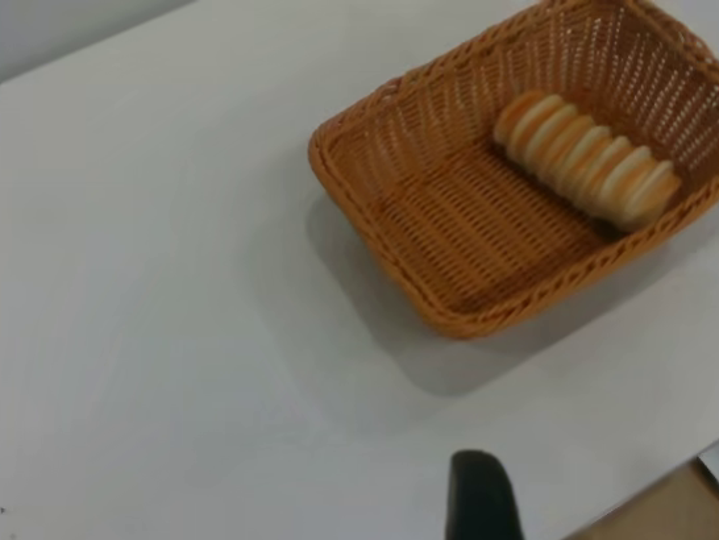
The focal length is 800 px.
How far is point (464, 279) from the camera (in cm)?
60.1
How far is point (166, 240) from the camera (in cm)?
64.3
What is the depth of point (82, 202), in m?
0.66
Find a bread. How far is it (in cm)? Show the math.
Position in the image: (590, 156)
Edge pixels: (563, 198), (605, 125)
Size in pixels = sqrt((605 - 563)^2 + (198 - 125)^2) = 84 px
True size: about 6.0 cm
Depth = focal length * true size / size in pixels = 800 * 6.0 / 84 = 57.1 cm
